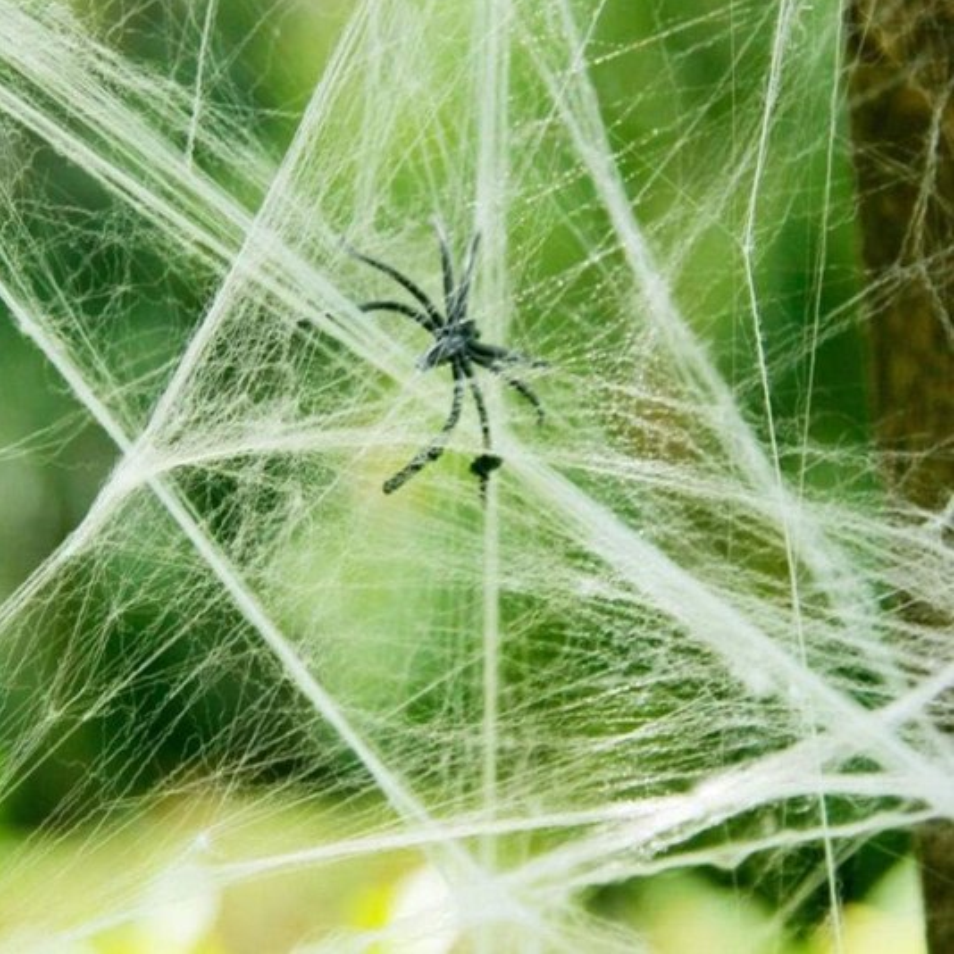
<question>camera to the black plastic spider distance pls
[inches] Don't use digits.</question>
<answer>nineteen inches</answer>
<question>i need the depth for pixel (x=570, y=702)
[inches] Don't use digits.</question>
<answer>nineteen inches</answer>
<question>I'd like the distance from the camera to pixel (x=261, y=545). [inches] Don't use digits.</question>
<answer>nineteen inches</answer>
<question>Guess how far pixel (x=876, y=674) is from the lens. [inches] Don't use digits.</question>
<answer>eighteen inches</answer>
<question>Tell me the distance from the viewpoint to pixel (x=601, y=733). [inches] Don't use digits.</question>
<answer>nineteen inches</answer>
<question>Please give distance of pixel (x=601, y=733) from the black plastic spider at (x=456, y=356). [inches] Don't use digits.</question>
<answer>three inches</answer>
